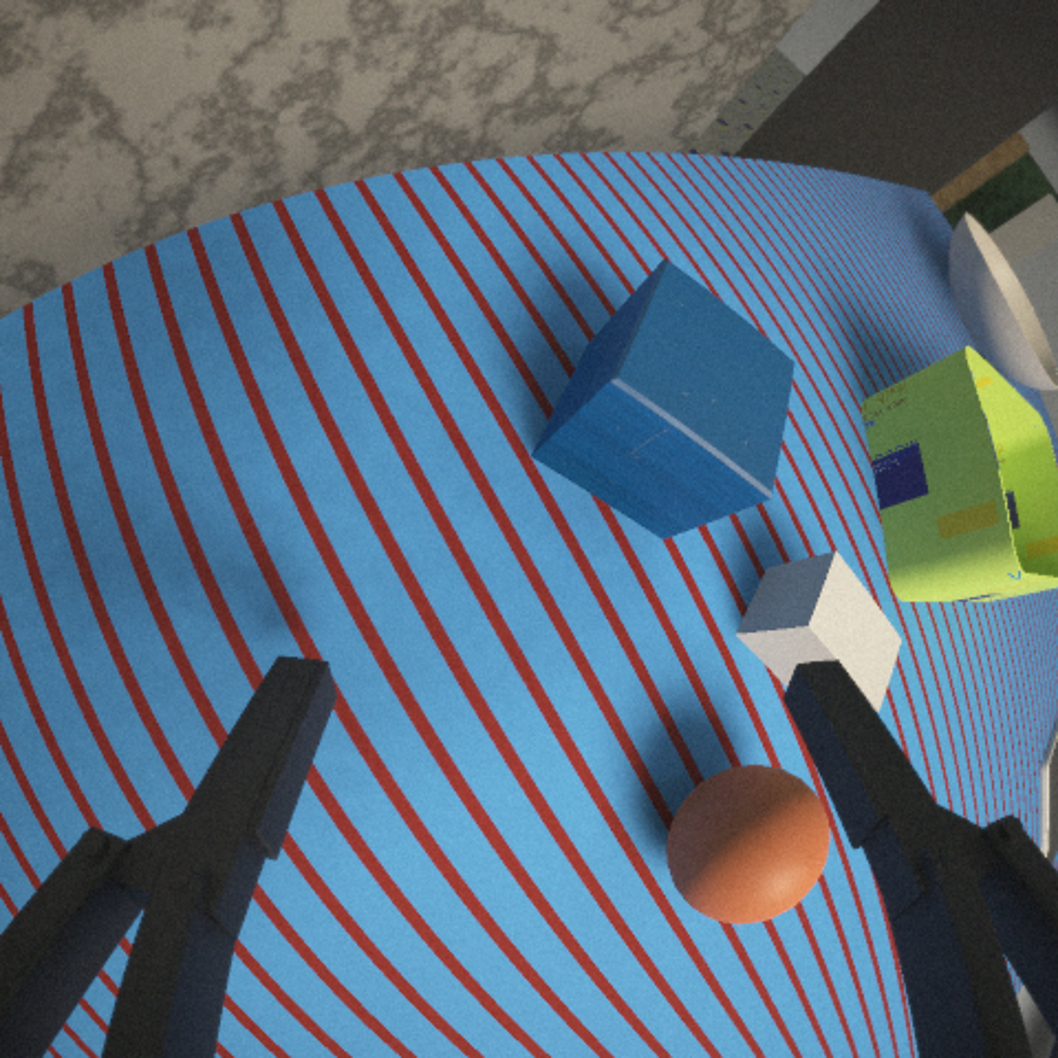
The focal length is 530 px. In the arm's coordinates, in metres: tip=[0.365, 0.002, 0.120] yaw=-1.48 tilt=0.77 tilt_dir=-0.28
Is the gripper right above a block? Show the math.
Block: at (673, 408)
Where the gripper would land, going straight down: (511, 682)
Gap right in the image: about 0.018 m
Gap up in the image: about 0.054 m
Image right, in the arm's axes = (cos(yaw), sin(yaw)) = (cos(-1.48), sin(-1.48)) = (0.091, -0.996)
Image up, in the arm's axes = (-sin(yaw), cos(yaw)) = (0.996, 0.091)
Move = gap right * image right + gap up * image up = 0.018 * (0.091, -0.996) + 0.054 * (0.996, 0.091) = (0.055, -0.013) m
New position = tip + move = (0.365, 0.002) + (0.055, -0.013) = (0.420, -0.011) m
Distance to move = sqrt(0.055^2 + (-0.013)^2) = 0.057 m
Lined up (within 0.02 m)? 0.057 >= 0.02, so no
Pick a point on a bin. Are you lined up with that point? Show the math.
Bin: at (962, 486)
Where the gripper would land, going straight down: (511, 682)
Gap right in the image: about 0.165 m
Gap up in the image: about 0.062 m
Image right, in the arm's axes = (cos(yaw), sin(yaw)) = (cos(-1.48), sin(-1.48)) = (0.091, -0.996)
Image up, in the arm's axes = (-sin(yaw), cos(yaw)) = (0.996, 0.091)
Move = gap right * image right + gap up * image up = 0.165 * (0.091, -0.996) + 0.062 * (0.996, 0.091) = (0.077, -0.159) m
New position = tip + move = (0.365, 0.002) + (0.077, -0.159) = (0.442, -0.157) m
Distance to move = sqrt(0.077^2 + (-0.159)^2) = 0.177 m
Lined up (within 0.02 m)? 0.177 >= 0.02, so no
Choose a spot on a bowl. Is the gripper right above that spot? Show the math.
Bowl: at (992, 309)
Where the gripper would land, going straight down: (511, 682)
Gap right in the image: about 0.364 m
Gap up in the image: about 0.236 m
Image right, in the arm's axes = (cos(yaw), sin(yaw)) = (cos(-1.48), sin(-1.48)) = (0.091, -0.996)
Image up, in the arm's axes = (-sin(yaw), cos(yaw)) = (0.996, 0.091)
Move = gap right * image right + gap up * image up = 0.364 * (0.091, -0.996) + 0.236 * (0.996, 0.091) = (0.268, -0.341) m
New position = tip + move = (0.365, 0.002) + (0.268, -0.341) = (0.633, -0.339) m
Distance to move = sqrt(0.268^2 + (-0.341)^2) = 0.434 m
Lined up (within 0.02 m)? 0.434 >= 0.02, so no
